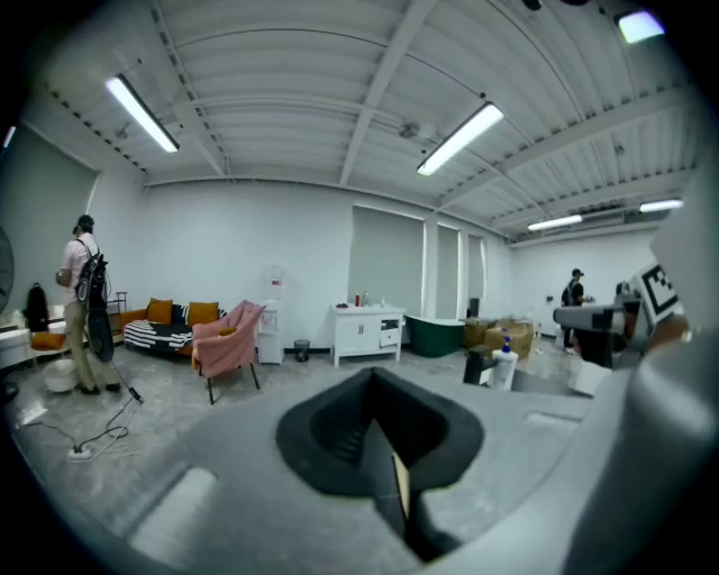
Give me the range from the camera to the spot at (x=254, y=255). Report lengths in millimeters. Estimated at 2155 millimeters.
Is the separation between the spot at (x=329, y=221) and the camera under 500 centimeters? yes
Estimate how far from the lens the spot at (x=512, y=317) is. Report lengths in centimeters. Approximately 239.4 centimeters.
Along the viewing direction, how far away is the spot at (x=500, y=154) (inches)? Somewhere near 57.2 inches.
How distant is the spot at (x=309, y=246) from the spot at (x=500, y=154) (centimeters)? Best guess: 288.0 centimeters.
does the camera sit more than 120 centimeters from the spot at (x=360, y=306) yes
